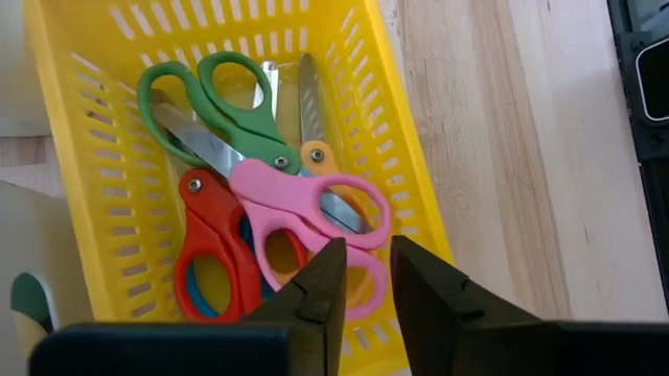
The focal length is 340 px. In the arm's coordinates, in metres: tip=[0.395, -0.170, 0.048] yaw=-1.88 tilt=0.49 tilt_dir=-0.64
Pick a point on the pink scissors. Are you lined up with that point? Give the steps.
Pink scissors: at (303, 204)
Going straight down, the gripper lands at: (356, 247)
Error right in the image ≈ -0.019 m
Error up in the image ≈ 0.017 m
Image right, in the arm's axes = (cos(yaw), sin(yaw)) = (cos(-1.88), sin(-1.88)) = (-0.304, -0.953)
Image up, in the arm's axes = (-sin(yaw), cos(yaw)) = (0.953, -0.304)
Move = error right · image right + error up · image up = -0.019 · (-0.304, -0.953) + 0.017 · (0.953, -0.304) = (0.022, 0.013) m
Goal = tip + move = (0.395, -0.170) + (0.022, 0.013) = (0.417, -0.157) m
Length of the move = √(0.022² + 0.013²) = 0.026 m
Lined up (within 0.02 m)? 0.026 ≥ 0.02, so no
